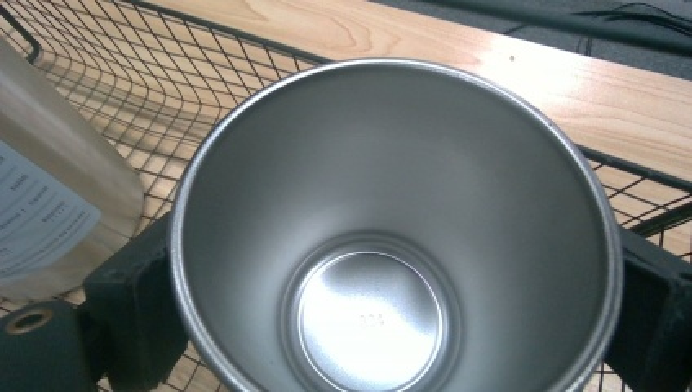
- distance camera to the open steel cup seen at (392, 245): 11.5 centimeters
